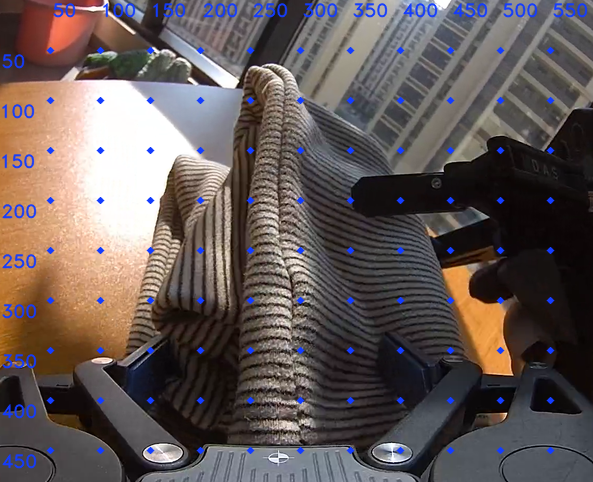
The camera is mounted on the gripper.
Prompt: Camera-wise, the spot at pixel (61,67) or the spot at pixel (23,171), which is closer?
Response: spot at pixel (23,171)

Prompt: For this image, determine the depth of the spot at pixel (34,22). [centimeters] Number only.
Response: 110.9

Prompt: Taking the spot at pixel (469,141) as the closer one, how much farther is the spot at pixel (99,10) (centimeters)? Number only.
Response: 28.4

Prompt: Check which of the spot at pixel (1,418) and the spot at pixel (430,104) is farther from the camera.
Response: spot at pixel (430,104)

